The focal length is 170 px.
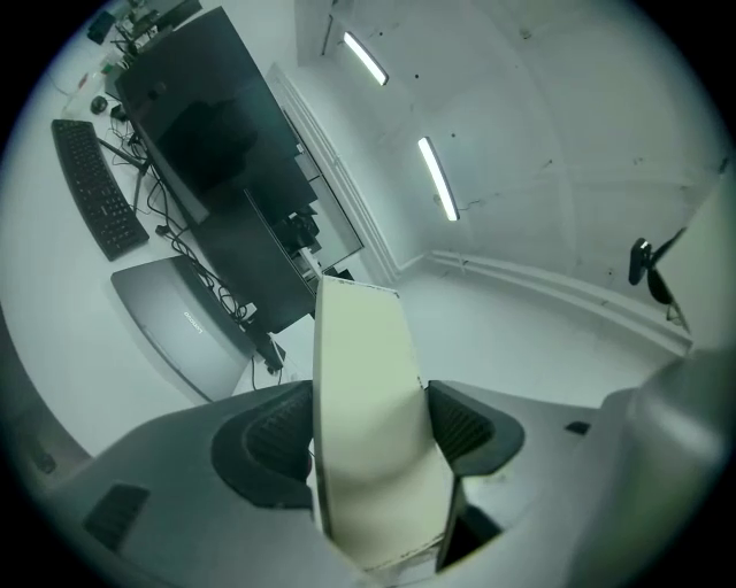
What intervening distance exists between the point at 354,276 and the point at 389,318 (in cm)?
374.1

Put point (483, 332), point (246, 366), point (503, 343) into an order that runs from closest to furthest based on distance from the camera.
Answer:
point (246, 366) < point (503, 343) < point (483, 332)

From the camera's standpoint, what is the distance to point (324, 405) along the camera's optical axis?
7.0cm

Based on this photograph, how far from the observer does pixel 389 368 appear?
9.0 cm

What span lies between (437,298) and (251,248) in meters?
2.691

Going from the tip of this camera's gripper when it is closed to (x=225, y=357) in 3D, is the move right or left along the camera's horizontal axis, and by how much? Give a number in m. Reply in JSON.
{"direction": "left", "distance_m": 0.376}

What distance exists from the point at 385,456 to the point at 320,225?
388.1 centimetres

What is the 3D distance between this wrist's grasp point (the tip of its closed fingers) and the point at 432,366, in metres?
1.942

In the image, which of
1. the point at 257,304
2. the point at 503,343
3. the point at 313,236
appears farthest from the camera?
the point at 313,236

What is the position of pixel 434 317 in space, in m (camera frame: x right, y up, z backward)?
(0.930, -0.312, -2.402)

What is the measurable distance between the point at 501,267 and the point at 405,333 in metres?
2.465

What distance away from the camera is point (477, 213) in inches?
91.32

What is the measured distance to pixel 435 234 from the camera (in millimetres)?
3419

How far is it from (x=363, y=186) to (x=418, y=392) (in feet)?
12.047

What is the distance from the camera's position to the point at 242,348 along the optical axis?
1.405 feet

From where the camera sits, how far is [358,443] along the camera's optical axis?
0.064 metres

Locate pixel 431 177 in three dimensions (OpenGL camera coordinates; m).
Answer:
(1.096, 2.100, -2.611)

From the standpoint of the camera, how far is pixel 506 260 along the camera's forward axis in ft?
7.538

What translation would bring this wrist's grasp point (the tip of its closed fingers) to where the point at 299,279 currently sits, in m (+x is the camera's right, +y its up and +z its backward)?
(-0.247, 0.110, -0.457)

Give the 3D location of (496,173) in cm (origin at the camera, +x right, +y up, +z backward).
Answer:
(167.6, 162.3, -170.5)

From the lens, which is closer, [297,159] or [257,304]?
[257,304]

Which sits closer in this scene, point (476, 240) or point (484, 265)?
point (484, 265)

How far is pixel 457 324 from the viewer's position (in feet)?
6.817

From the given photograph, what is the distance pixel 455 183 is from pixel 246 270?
10.100 ft

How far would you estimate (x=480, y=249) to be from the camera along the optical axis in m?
2.662

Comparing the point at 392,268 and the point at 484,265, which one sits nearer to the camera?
the point at 484,265

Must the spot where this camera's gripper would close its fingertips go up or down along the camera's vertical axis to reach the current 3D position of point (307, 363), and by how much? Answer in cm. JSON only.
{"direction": "down", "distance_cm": 28.1}
